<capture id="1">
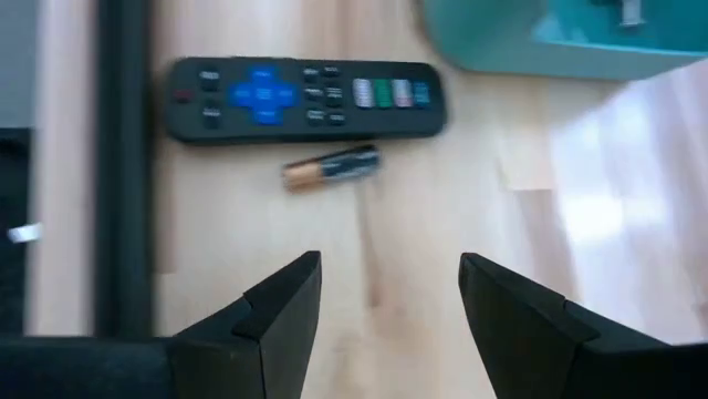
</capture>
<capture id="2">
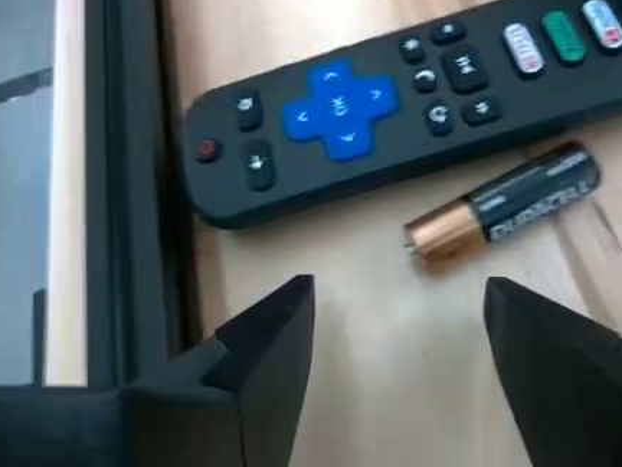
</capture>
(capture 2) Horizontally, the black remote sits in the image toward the right.
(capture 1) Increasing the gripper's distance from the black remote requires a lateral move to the right.
